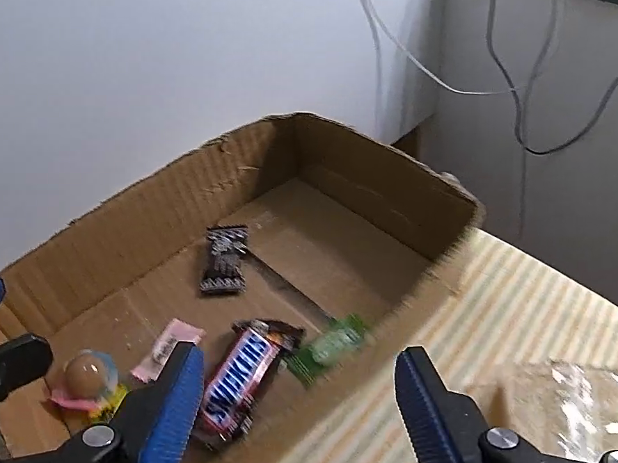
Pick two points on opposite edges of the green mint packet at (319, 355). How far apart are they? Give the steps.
True size: about 4.8 cm
Opposite edges: (295, 375), (362, 321)
Size in the image = sqrt((362 - 295)^2 + (375 - 321)^2) = 86 px
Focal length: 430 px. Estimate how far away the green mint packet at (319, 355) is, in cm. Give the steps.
Distance from the camera = focal length * true size / size in the image = 430 * 4.8 / 86 = 24.0 cm
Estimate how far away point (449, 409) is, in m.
0.084
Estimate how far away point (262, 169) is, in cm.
31.7
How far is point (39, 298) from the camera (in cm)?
23.6
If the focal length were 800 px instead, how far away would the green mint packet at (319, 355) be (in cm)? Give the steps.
Distance from the camera = focal length * true size / size in the image = 800 * 4.8 / 86 = 44.7 cm
